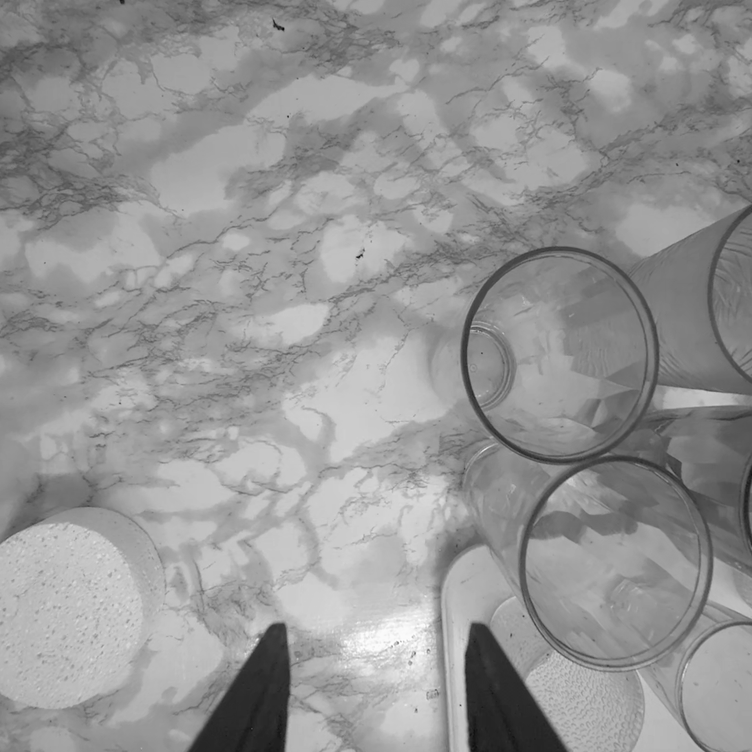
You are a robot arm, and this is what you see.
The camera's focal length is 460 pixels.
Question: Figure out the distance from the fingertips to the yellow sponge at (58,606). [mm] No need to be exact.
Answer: 270

